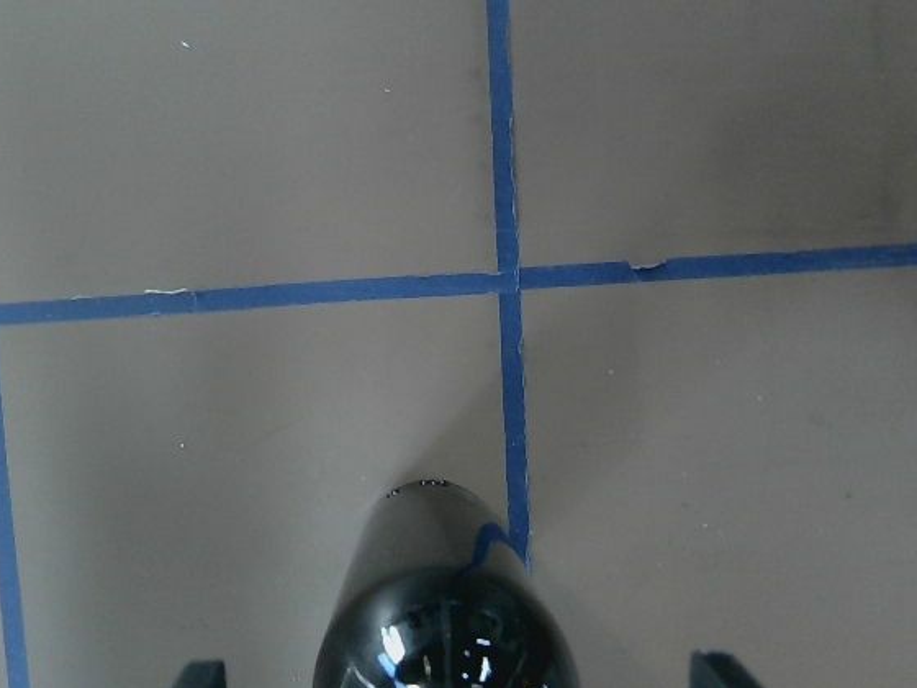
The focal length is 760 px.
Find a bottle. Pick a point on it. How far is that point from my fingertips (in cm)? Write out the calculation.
Where the fingertips would meet: pixel (454, 673), depth ≈ 16.0 cm
Bottle: pixel (446, 680), depth ≈ 18.1 cm
Forward = object depth - fingertip depth = 18.1 - 16.0 = 2.1 cm
Right of the fingertips ≈ 0.0 cm
Down from the fingertips ≈ 1.0 cm
Distance = sqrt(forward^2 + right^2 + down^2) = sqrt(2.1^2 + 0.0^2 + 1.0^2) = 2.3 cm
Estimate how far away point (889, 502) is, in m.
0.348
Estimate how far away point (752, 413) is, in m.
0.345
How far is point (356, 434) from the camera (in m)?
0.348
